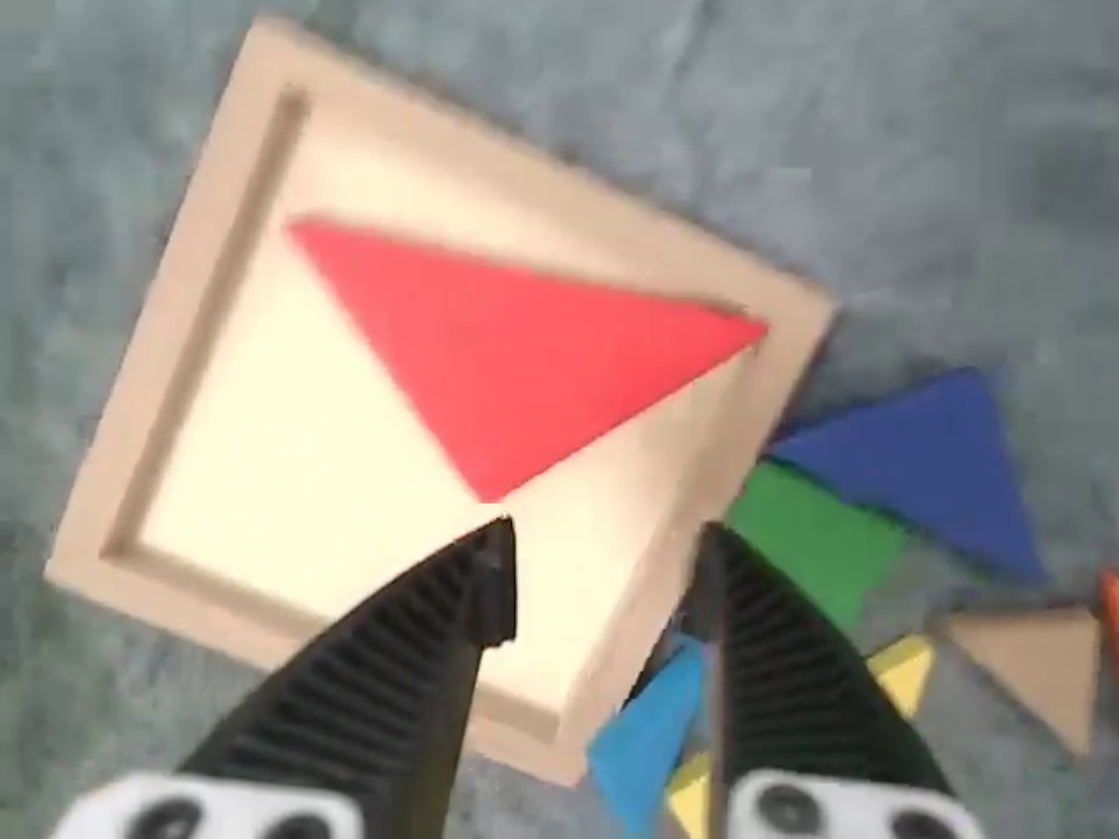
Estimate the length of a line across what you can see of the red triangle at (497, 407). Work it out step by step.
True span ≈ 4.7 cm
Edges: (478, 496), (529, 269)
Apparent span = sqrt((529 - 478)^2 + (496 - 269)^2) = 233 px
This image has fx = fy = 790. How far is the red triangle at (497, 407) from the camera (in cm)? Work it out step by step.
Distance = focal length * true span / apparent span = 790 * 4.7 / 233 = 15.9 cm
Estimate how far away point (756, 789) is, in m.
0.072
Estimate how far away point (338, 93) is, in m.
0.150
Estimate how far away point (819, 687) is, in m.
0.090
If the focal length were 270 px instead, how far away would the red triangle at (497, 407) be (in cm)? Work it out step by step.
Distance = focal length * true span / apparent span = 270 * 4.7 / 233 = 5.4 cm
